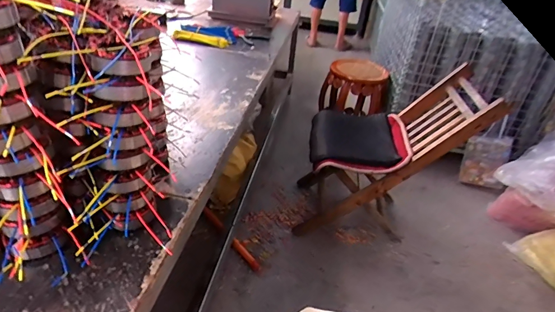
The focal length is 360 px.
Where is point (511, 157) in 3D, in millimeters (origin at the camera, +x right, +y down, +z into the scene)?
(1078, 9, 1673)

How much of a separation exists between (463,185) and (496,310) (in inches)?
23.66

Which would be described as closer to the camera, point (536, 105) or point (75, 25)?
point (75, 25)

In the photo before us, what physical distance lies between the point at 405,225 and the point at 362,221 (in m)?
0.162

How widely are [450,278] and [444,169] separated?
20.32 inches

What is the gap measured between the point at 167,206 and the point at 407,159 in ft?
2.581

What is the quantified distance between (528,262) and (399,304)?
0.537 metres

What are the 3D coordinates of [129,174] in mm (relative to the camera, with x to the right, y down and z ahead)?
(-241, 30, 591)

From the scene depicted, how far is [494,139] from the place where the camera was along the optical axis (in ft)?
5.320

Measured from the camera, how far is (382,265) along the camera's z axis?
51.04 inches

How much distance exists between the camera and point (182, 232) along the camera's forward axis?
66.7 centimetres

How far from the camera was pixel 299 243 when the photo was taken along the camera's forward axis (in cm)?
132.4

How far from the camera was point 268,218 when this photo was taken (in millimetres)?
1425

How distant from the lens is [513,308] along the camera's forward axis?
119.2cm

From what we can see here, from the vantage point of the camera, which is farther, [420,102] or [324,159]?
[420,102]

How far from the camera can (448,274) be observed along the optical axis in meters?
1.286

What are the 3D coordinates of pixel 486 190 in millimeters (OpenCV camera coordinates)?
(946, 156, 1641)

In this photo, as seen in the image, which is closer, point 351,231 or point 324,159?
point 324,159

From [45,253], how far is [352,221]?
1.077m

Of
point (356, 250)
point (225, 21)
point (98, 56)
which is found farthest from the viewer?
point (225, 21)

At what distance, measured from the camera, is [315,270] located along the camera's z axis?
1.238 metres

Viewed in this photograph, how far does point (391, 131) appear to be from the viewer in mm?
1321

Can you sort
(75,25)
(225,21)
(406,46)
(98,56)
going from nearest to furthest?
(98,56)
(75,25)
(406,46)
(225,21)
